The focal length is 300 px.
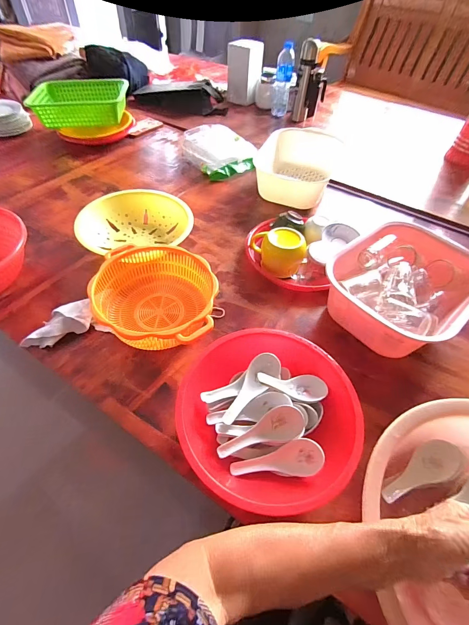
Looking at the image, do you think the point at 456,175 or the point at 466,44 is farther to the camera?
the point at 466,44

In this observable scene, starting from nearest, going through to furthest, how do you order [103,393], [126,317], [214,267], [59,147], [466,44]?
[103,393] < [126,317] < [214,267] < [59,147] < [466,44]

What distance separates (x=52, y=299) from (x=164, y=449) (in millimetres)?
401

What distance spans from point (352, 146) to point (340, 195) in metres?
0.840

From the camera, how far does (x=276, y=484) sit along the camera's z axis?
0.406 metres

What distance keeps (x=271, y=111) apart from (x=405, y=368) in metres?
1.190

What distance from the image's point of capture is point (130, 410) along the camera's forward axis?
1.579ft

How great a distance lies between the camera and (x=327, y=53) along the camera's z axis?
2105 mm

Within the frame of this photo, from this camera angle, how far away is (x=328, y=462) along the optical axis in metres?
0.407

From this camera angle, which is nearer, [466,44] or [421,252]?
[421,252]

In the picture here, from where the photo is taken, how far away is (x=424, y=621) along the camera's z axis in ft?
1.090

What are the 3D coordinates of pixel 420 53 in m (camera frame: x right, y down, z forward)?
(1.259, -1.756, 2.054)

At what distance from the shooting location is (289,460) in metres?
0.416

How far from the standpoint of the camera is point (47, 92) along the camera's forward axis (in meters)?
1.031

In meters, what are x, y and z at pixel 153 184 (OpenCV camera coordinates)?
(-0.242, -0.382, 0.904)

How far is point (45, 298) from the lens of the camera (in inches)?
24.67

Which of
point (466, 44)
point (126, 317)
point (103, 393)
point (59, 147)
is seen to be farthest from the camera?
point (466, 44)

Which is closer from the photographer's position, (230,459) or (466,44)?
(230,459)

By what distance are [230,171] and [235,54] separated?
647mm

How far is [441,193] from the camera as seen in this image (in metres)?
1.085

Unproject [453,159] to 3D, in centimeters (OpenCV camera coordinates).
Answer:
(76.0, -53.2, 105.1)

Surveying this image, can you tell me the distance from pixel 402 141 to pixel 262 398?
1743mm

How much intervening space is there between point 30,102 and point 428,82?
8.140 ft
